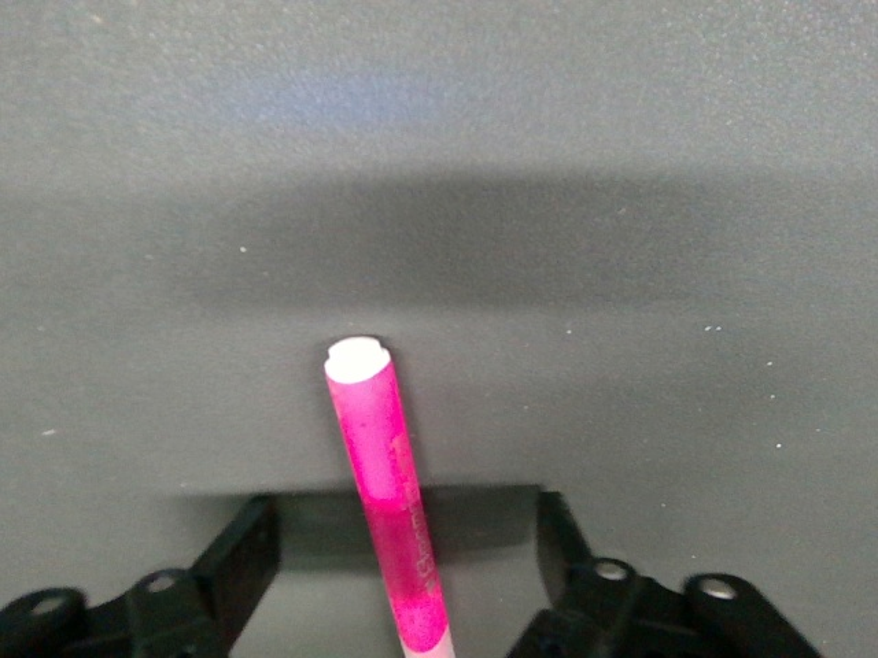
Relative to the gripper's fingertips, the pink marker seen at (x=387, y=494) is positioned 0 inches to the left, 1 inch up and 1 inch back.
